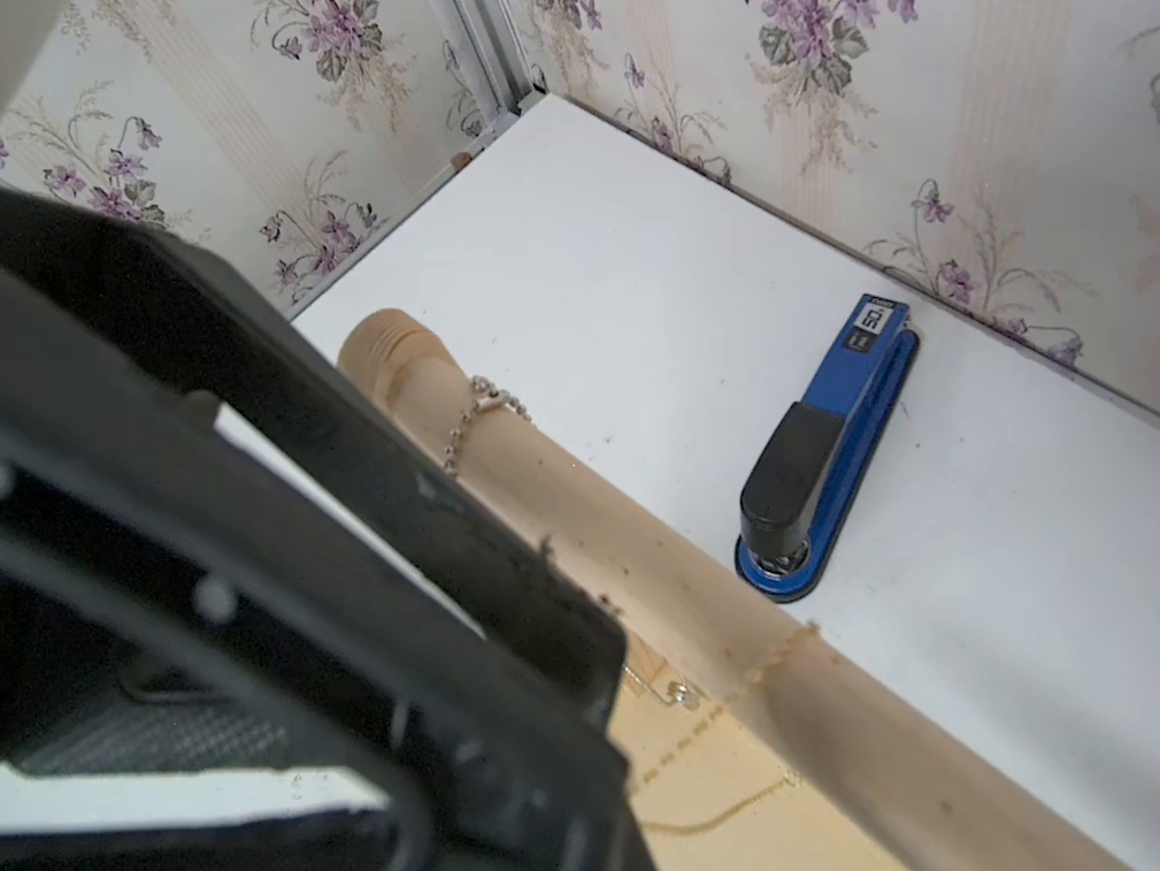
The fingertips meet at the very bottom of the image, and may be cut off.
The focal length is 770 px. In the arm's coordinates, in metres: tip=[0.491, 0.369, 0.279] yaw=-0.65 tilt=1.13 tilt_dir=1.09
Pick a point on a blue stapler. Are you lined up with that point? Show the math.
Blue stapler: pixel (824, 451)
Spot straight below the gripper: (541, 836)
Gap right in the picture: about 0.058 m
Gap up in the picture: about 0.171 m
Picture right, in the arm's axes = (cos(yaw), sin(yaw)) = (cos(-0.65), sin(-0.65)) = (0.796, -0.605)
Picture up, in the arm's axes = (-sin(yaw), cos(yaw)) = (0.605, 0.796)
Move = gap right * picture right + gap up * picture up = 0.058 * (0.796, -0.605) + 0.171 * (0.605, 0.796) = (0.150, 0.101) m
Goal = tip + move = (0.491, 0.369) + (0.150, 0.101) = (0.641, 0.470) m
Length of the move = sqrt(0.150^2 + 0.101^2) = 0.181 m
Lined up (within 0.02 m)? 0.181 >= 0.02, so no
